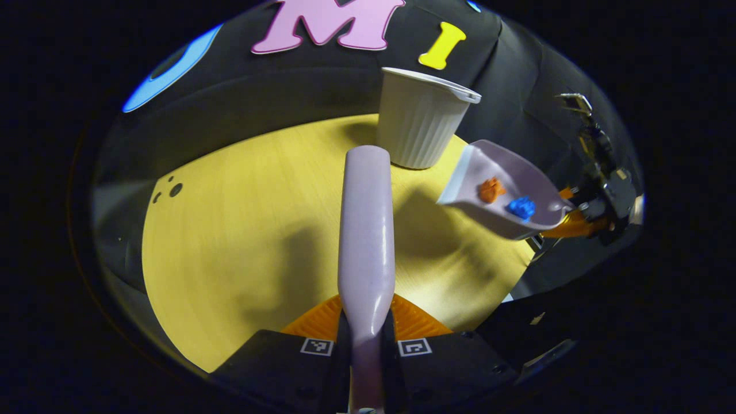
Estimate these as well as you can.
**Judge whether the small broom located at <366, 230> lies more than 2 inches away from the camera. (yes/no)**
Yes

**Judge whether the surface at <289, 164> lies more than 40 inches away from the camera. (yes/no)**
No

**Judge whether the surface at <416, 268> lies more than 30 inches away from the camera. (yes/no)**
No

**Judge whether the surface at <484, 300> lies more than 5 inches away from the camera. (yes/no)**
Yes

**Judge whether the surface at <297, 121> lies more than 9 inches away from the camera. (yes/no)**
Yes

